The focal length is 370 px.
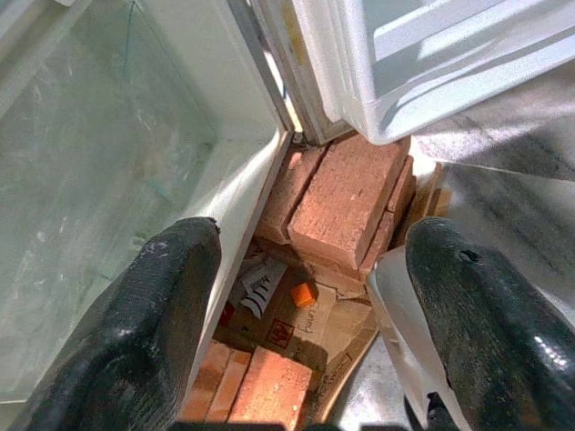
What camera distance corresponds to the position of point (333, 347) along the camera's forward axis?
0.561m

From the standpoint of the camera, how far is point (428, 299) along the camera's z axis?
8.9 cm

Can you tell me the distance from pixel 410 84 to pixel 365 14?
0.100m

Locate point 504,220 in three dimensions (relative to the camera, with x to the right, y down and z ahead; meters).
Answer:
(0.363, 0.008, 0.604)

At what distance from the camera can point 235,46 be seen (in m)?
0.362

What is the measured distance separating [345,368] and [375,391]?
0.294ft

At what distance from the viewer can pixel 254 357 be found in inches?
20.71

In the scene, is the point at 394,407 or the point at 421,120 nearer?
the point at 421,120

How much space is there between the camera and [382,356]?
0.572m

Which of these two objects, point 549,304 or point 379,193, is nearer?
point 549,304

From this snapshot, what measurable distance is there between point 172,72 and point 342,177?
0.799 ft

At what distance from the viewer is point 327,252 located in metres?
0.472

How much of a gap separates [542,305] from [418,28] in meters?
0.273

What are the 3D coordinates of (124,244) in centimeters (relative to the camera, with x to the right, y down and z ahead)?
(-18.5, 3.3, 41.5)

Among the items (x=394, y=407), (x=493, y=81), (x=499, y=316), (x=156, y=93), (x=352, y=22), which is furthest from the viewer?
(x=394, y=407)

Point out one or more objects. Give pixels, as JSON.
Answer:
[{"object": "glass drawer", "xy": [96, 180]}]

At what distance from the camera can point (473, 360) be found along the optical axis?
0.069 metres

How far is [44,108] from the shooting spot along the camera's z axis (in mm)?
297
